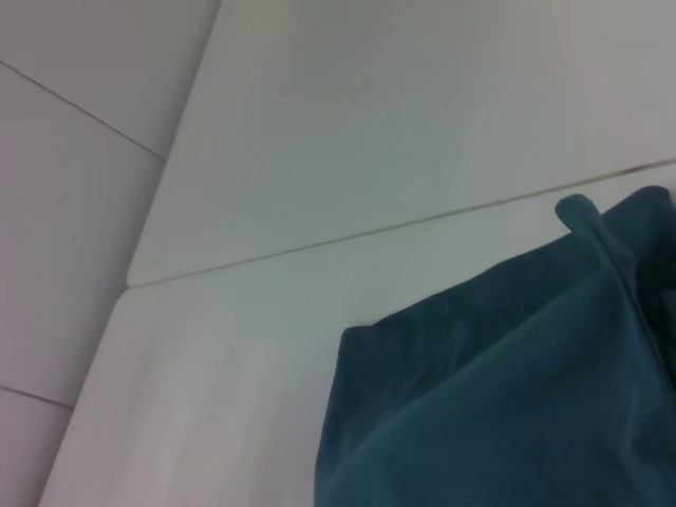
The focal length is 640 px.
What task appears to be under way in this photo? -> A piece of cloth appears to be being handled or folded on a flat surface.
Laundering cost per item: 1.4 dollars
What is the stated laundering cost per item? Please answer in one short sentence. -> The stated laundering cost is 1.4 dollars per item.
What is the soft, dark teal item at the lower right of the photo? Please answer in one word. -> Cloth
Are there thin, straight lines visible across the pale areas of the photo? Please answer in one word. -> Yes
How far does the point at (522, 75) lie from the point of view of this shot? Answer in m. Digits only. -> 0.489
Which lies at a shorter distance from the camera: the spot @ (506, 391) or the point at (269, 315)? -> spot @ (506, 391)
